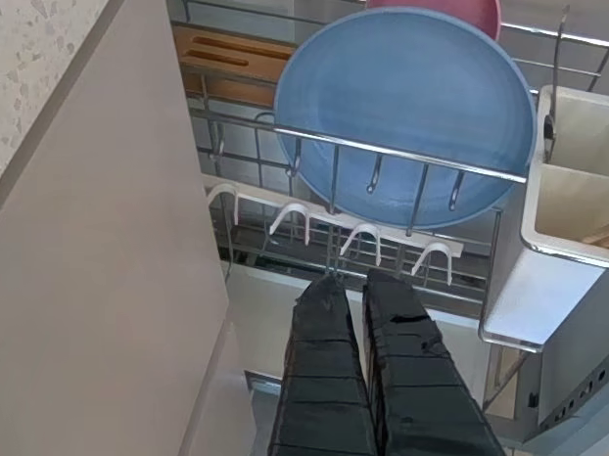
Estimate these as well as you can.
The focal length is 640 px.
What's the z-distance of the plate seen at [406, 108] from the camera, in mm?

479 millimeters

To pick up the plate seen at [406, 108], how wide is it across, in mm?

199 millimeters

